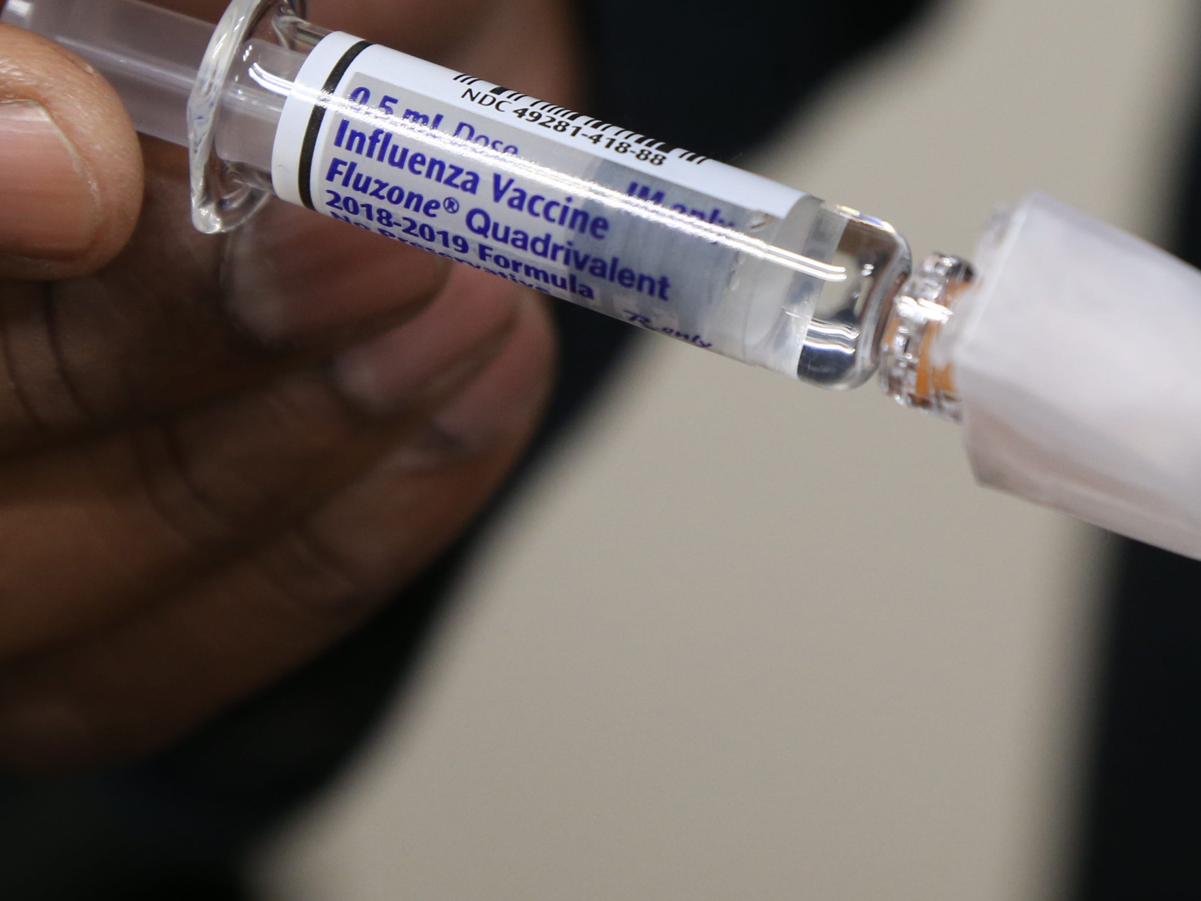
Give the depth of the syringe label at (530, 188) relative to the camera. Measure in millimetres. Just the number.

141

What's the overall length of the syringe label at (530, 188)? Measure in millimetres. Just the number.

32

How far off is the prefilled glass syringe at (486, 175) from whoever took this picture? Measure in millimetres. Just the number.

141

